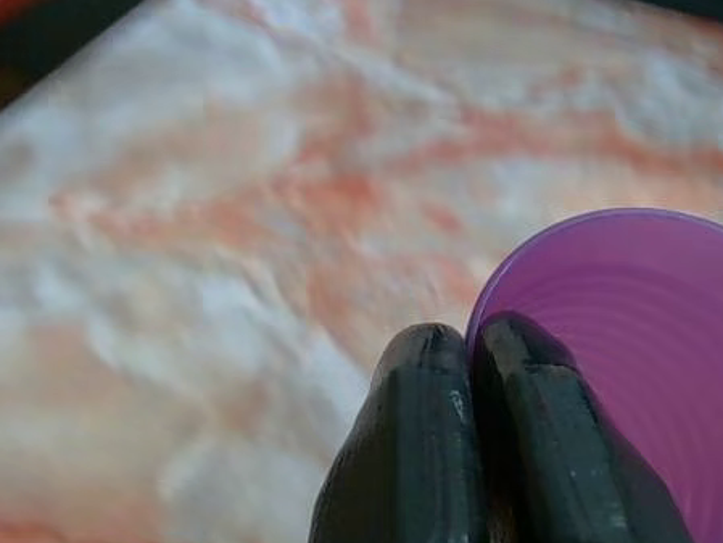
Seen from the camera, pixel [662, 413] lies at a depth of 128 millimetres.
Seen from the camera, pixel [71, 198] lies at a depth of 336 millimetres.
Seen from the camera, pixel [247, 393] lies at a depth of 259 millimetres.
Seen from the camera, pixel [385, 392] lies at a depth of 71 millimetres.
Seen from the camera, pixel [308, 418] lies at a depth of 253 millimetres.
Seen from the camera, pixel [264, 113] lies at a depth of 426 millimetres.
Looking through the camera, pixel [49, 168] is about 352 millimetres away.
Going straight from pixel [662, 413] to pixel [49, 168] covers 324 millimetres.
